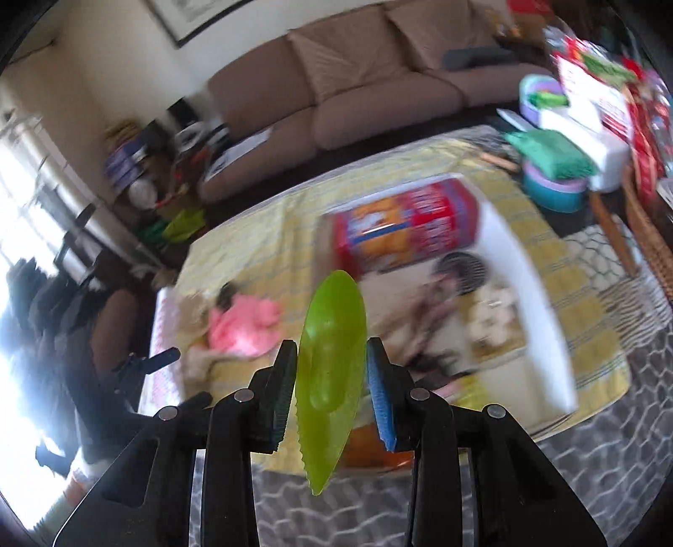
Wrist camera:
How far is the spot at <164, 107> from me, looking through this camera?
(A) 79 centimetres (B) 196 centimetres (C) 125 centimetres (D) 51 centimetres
(C) 125 centimetres
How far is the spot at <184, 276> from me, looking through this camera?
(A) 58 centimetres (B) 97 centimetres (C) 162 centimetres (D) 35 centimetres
(A) 58 centimetres
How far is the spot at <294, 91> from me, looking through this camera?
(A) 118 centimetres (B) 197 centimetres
(A) 118 centimetres
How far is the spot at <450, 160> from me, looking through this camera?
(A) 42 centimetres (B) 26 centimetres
(A) 42 centimetres
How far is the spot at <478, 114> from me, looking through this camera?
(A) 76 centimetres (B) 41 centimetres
(A) 76 centimetres
